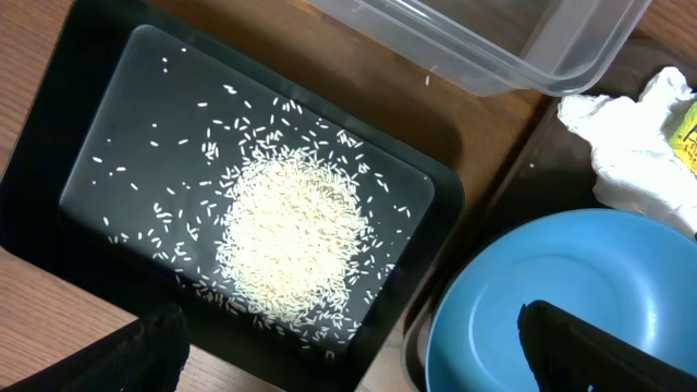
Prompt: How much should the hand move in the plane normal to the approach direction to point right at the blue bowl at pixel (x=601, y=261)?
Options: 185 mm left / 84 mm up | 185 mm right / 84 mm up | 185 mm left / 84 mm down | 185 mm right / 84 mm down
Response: 185 mm right / 84 mm down

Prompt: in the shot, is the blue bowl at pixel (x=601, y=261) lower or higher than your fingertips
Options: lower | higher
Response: higher

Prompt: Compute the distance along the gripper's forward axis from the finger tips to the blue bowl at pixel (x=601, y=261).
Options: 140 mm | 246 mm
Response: 140 mm

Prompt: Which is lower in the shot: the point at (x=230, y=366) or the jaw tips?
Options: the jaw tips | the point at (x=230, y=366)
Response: the point at (x=230, y=366)

